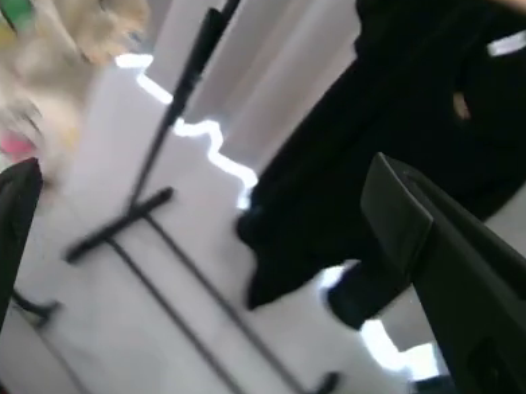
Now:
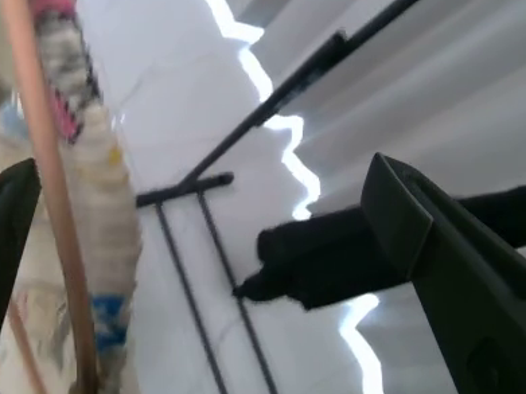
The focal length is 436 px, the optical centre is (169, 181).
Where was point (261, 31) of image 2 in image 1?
[152, 56]
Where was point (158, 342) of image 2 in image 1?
[157, 371]
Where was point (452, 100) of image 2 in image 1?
[330, 52]
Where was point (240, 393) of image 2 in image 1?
[258, 392]
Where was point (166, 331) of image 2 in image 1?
[161, 358]
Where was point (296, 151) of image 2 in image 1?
[221, 150]
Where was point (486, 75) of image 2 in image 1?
[347, 22]
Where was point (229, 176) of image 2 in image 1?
[169, 191]
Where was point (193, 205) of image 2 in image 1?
[144, 228]
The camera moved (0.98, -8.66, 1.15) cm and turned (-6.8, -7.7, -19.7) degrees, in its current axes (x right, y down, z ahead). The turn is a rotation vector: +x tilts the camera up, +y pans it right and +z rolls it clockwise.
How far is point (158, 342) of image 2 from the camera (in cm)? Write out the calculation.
Same point in image 1: (157, 371)
Lens distortion: small
Without the rotation = (157, 371) rotated by (6.8, 7.7, 19.7) degrees = (162, 308)
Parallax in y = 308 - 342 = -34 px
Pixels from centre = 308 - 181 = 127 px
Depth = (focal length · move down - pixels from centre · move ahead) / parallax = (436 · (-8.66) - 127 · 1.15) / (-34) = (-3775.76 - 146.05) / (-34) = -3921.81 / (-34) = 115.3 cm
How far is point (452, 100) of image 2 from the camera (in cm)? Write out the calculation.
Same point in image 1: (330, 52)
Lens distortion: too large to triangulate
Depth by eye ≈ 103.6 cm
